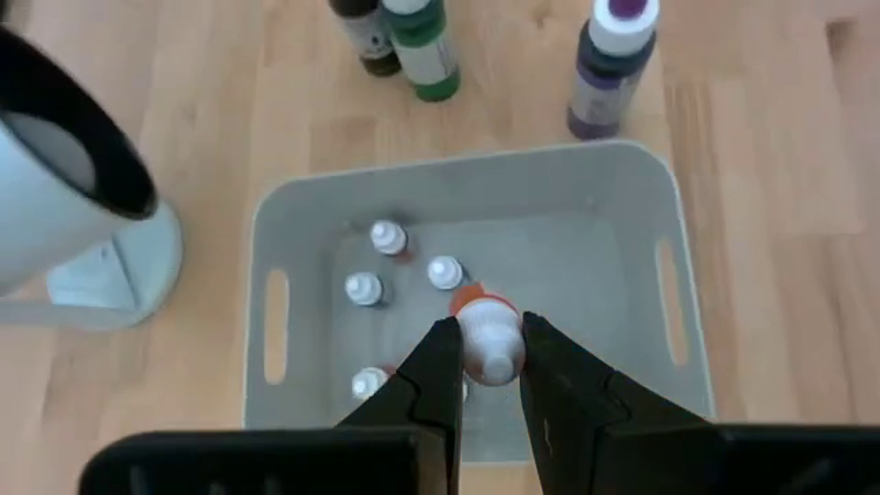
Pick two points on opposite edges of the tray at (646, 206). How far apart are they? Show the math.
Real size ≈ 19.5 cm
Opposite edges: (248, 289), (694, 278)
Size in the image = √((694 - 248)² + (289 - 278)²) = 446 px
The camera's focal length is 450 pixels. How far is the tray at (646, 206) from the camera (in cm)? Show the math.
Depth = focal length × real size / size in the image = 450 × 19.5 / 446 = 19.7 cm
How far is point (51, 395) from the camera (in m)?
0.301
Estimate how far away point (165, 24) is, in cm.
35.2
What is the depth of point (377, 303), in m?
0.254
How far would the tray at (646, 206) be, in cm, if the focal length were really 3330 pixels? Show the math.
Depth = focal length × real size / size in the image = 3330 × 19.5 / 446 = 145.6 cm
